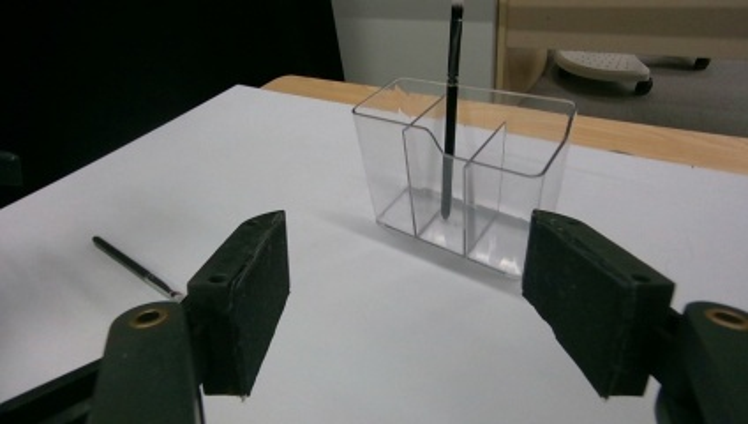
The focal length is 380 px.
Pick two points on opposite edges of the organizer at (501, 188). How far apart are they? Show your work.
Real span ≈ 11.0 cm
Opposite edges: (438, 244), (468, 87)
Apparent span = sqrt((468 - 438)^2 + (244 - 87)^2) = 160 px
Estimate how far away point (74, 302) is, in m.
0.303
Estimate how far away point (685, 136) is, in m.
0.376
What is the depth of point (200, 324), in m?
0.067
